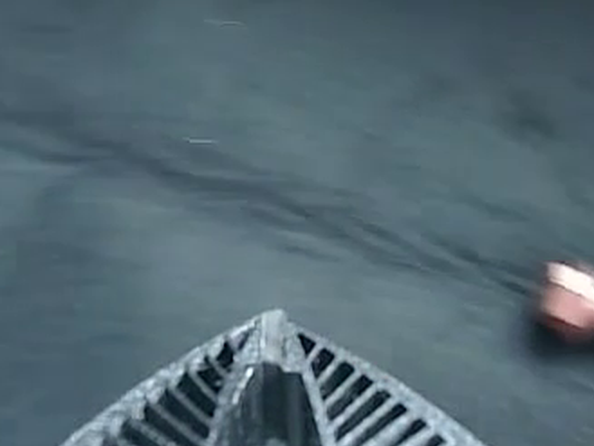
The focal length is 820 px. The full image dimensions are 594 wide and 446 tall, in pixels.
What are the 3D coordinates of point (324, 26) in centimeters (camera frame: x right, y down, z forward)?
(0.8, -5.6, 23.2)

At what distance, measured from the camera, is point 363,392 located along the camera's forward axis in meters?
0.108

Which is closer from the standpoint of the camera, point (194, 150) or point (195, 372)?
point (195, 372)

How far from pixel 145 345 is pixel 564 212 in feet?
0.372

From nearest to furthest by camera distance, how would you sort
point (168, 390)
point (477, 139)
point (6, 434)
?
point (168, 390), point (6, 434), point (477, 139)

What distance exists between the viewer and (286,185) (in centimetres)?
20.6

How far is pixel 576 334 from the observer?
0.190 metres

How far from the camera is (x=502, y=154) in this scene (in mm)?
221

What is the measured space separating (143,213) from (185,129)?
0.026 m

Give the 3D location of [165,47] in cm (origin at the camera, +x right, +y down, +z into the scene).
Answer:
(-3.5, -4.6, 22.0)

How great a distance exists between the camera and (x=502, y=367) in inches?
7.57

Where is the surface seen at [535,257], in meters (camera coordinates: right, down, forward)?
(0.061, 0.009, 0.208)

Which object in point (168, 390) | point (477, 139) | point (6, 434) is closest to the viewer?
point (168, 390)

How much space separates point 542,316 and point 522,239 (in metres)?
0.025

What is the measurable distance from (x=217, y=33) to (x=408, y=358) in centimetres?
10.2

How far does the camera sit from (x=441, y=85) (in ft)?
0.752

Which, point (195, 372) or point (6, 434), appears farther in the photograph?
point (6, 434)

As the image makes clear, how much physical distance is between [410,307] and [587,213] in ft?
0.195

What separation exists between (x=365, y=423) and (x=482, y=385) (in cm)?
9.4

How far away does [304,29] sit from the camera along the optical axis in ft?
0.756

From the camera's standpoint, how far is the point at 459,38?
0.239 metres

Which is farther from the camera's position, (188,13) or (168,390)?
(188,13)

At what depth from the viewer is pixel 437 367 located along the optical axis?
190 millimetres
